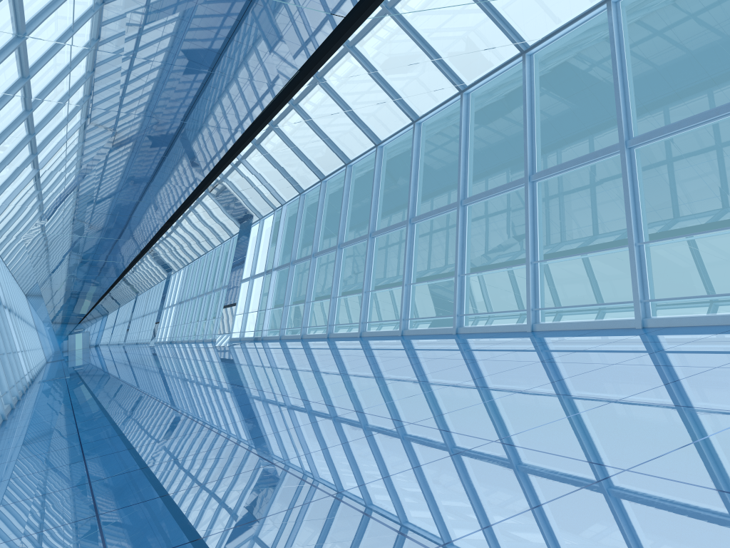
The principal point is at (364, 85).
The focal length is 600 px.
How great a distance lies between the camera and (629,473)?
2.59 metres

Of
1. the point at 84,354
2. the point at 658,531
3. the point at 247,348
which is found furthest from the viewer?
the point at 84,354

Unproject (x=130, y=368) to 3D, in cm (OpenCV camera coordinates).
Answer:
(-655, 790, 1688)

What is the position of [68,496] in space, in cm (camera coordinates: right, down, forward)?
(-189, 261, 385)

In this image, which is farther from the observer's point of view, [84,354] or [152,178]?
[84,354]

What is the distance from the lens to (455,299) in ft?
35.1

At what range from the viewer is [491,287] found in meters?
40.6

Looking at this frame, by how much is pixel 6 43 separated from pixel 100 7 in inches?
64.0

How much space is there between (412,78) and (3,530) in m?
7.35

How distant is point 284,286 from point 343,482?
117ft

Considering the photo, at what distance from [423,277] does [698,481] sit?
3649 cm

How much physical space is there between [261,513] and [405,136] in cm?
4113

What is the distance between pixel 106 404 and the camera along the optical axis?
873 cm

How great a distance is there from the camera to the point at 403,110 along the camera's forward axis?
1219cm

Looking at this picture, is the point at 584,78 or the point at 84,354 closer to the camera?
the point at 84,354

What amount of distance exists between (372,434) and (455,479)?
1.37 meters

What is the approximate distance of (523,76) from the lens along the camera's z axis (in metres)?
10.6

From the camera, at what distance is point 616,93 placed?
8.48 m

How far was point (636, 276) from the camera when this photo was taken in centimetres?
735

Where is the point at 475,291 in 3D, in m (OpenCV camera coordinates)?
(7.26, 13.47, 39.55)

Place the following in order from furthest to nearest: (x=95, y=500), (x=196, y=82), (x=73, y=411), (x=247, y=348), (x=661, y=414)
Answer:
(x=247, y=348), (x=73, y=411), (x=196, y=82), (x=95, y=500), (x=661, y=414)

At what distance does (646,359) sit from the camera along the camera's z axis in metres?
5.13

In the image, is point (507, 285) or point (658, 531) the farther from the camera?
point (507, 285)
